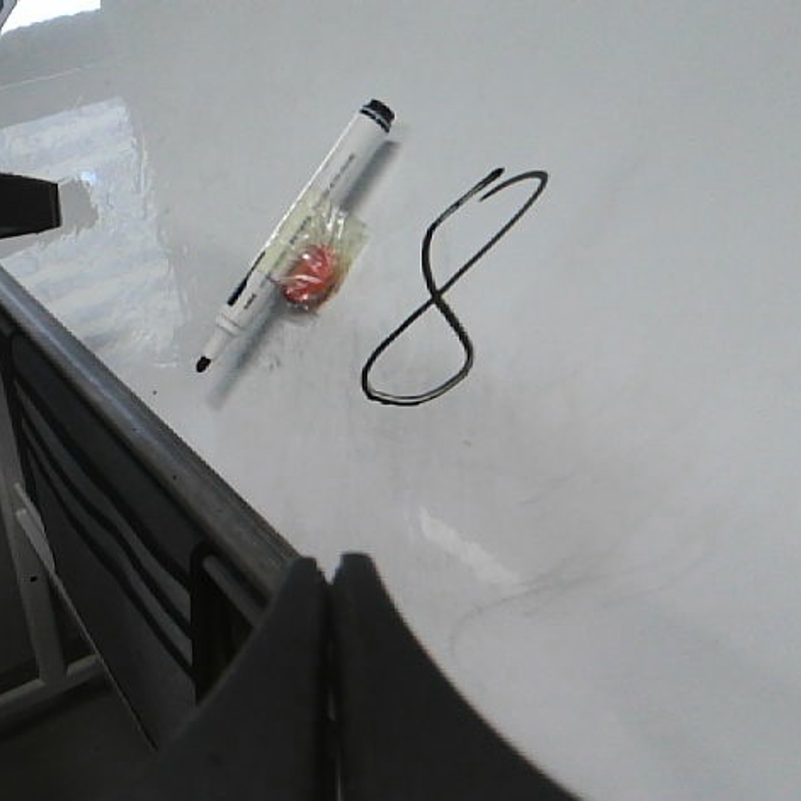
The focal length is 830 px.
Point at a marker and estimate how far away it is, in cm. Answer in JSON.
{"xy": [361, 140], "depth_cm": 35.8}
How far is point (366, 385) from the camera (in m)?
0.326
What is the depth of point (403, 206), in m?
0.351
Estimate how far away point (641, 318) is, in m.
0.259
